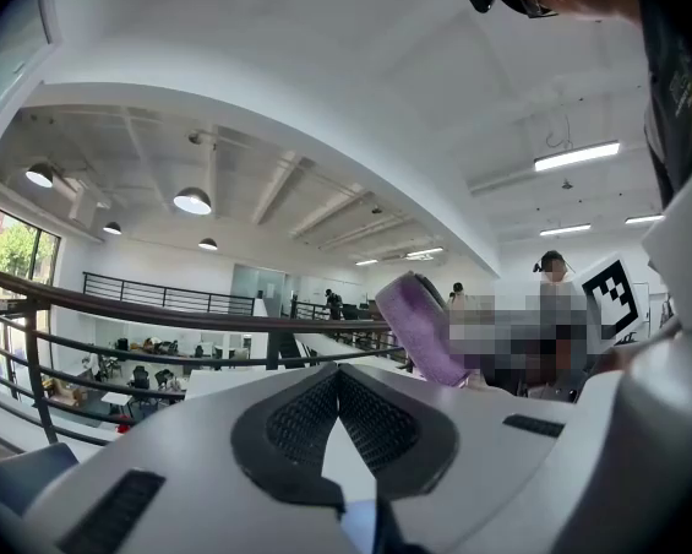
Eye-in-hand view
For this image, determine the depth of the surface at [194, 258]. In camera coordinates, the surface at [194, 258] has a depth of 4.87 m.
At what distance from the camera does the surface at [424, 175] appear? The camera sees the surface at [424, 175] at a depth of 2.01 m.
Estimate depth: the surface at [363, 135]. The surface at [363, 135] sits 1.39 m from the camera.
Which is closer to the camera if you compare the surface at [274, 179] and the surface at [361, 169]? Of the surface at [274, 179] and the surface at [361, 169], the one in front from the camera's view is the surface at [361, 169].
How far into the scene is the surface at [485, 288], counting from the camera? In camera coordinates, the surface at [485, 288] has a depth of 4.83 m.
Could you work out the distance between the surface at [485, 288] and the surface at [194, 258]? Between the surface at [485, 288] and the surface at [194, 258], the distance is 9.07 m.
